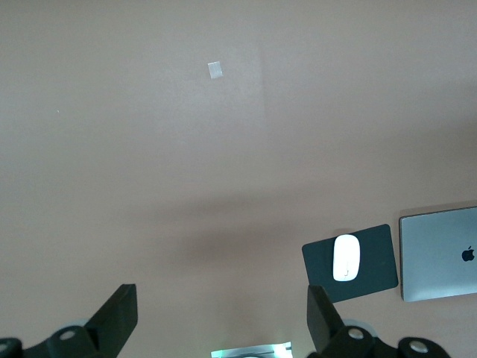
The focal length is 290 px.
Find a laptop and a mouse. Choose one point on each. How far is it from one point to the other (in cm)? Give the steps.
Laptop: at (437, 240), depth ≈ 65.8 cm
Mouse: at (346, 251), depth ≈ 64.6 cm
Offset across the image ≈ 21.6 cm
Depth offset = 65.8 - 64.6 = 1.2 cm
Distance = √(offset across the image² + depth offset²) = √(21.6² + 1.2²) = 21.6 cm
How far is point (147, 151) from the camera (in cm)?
60.1
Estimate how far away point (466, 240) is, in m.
0.661
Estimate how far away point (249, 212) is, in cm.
63.5
